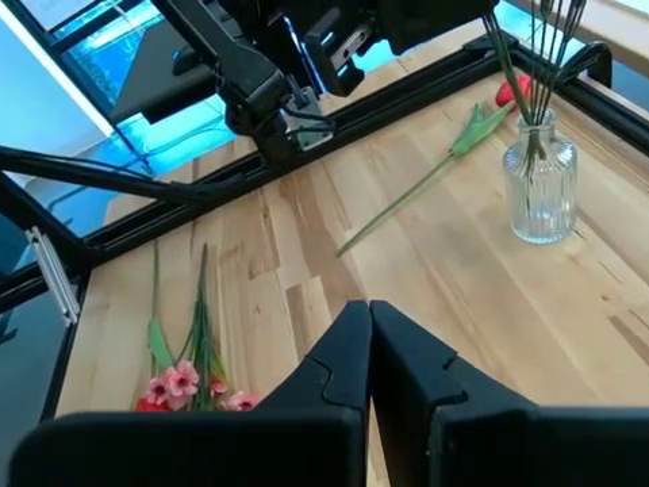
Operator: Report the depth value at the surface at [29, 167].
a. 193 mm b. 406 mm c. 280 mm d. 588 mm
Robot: d
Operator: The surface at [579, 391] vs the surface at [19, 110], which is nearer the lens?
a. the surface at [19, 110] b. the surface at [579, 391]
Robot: b
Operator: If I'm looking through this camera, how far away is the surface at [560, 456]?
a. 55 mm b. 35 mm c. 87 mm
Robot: b
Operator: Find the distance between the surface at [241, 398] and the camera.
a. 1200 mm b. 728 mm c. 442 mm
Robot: c
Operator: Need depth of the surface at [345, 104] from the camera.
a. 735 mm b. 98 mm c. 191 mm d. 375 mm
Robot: a
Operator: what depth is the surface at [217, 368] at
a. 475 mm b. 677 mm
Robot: a
